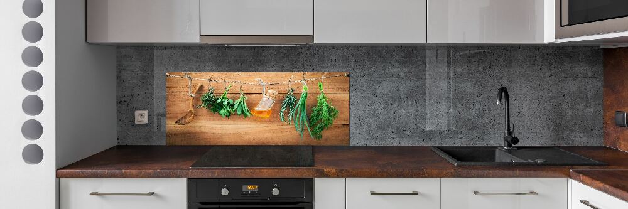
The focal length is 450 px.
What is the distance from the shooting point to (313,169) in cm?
180

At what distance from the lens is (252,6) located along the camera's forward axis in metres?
2.07

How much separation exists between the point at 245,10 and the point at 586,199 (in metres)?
1.59

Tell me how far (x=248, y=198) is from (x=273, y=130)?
675mm

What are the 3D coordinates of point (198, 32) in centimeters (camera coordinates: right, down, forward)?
(-53, -33, 208)

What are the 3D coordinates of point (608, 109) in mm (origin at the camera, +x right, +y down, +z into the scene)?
(1545, 26, 2377)

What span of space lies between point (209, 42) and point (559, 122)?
1.87m

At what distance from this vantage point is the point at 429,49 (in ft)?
7.94

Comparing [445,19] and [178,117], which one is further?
[178,117]

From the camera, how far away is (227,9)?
6.78 feet

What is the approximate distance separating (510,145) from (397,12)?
0.90 metres

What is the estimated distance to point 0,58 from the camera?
6.00 feet

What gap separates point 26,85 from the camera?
6.09ft

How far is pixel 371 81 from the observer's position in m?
2.43

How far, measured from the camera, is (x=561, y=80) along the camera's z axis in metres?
2.42

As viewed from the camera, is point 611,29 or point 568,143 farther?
point 568,143

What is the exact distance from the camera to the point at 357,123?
244 cm

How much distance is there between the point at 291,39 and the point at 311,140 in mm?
616

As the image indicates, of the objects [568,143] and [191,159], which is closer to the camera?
[191,159]

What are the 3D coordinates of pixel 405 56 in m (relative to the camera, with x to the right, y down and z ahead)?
(0.49, -0.26, 2.43)

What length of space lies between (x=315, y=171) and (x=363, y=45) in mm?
831
